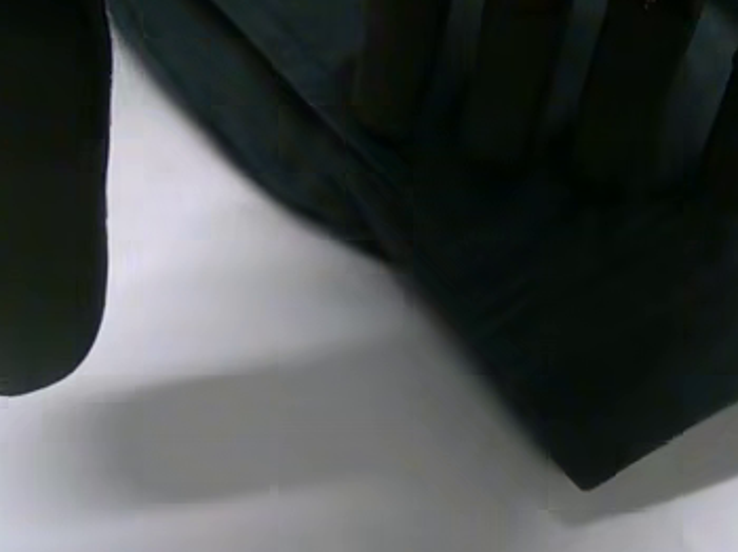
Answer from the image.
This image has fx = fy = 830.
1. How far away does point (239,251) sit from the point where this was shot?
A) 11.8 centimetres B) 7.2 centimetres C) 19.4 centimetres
C
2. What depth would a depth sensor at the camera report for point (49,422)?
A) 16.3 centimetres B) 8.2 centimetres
A
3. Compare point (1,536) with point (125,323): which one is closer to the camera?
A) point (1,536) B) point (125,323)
A
